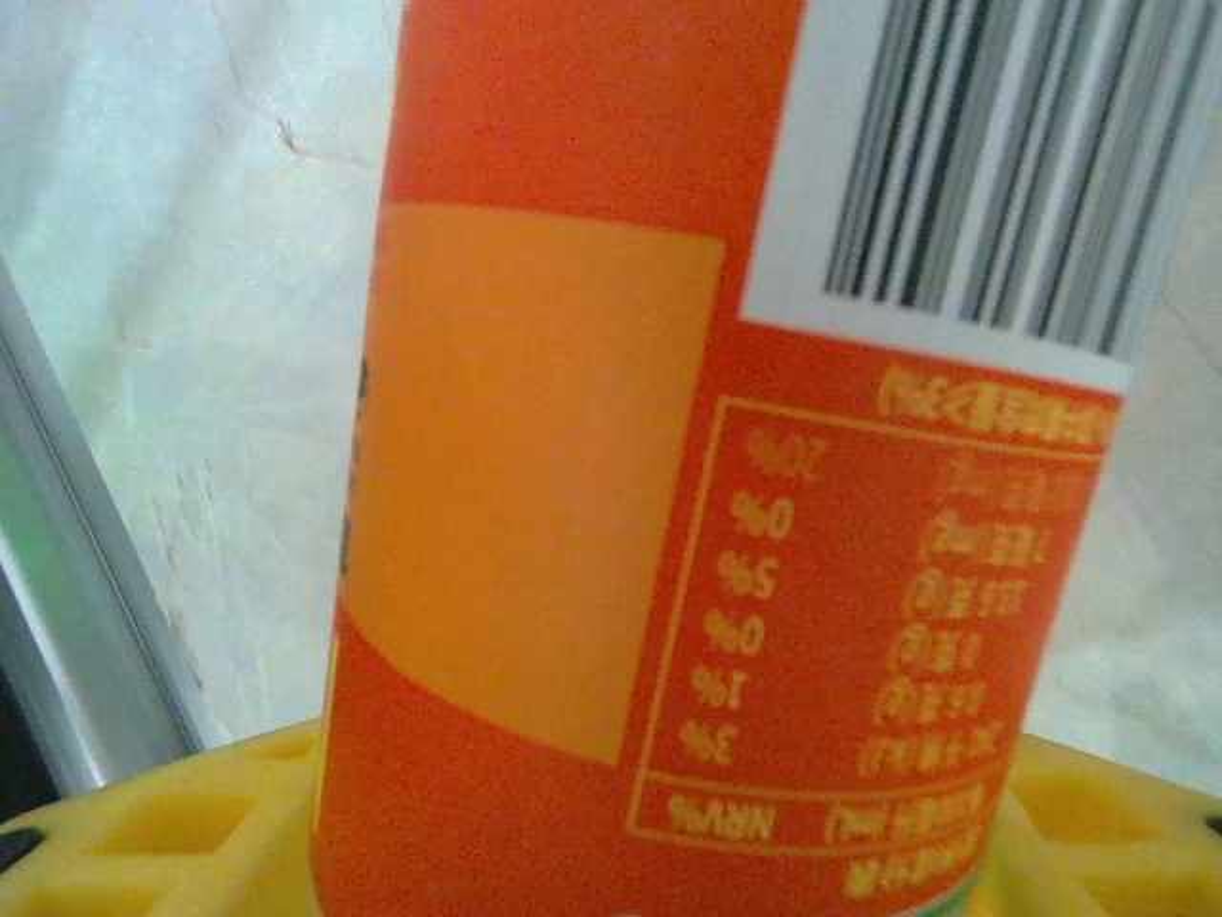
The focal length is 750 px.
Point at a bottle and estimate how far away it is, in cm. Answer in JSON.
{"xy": [760, 297], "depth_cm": 4.5}
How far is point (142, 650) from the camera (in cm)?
12.0
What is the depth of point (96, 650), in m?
0.122
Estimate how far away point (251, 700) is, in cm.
11.6
